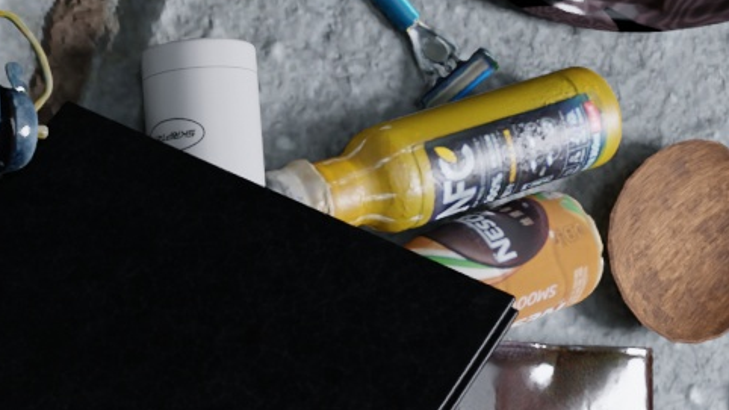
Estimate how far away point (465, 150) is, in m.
0.647
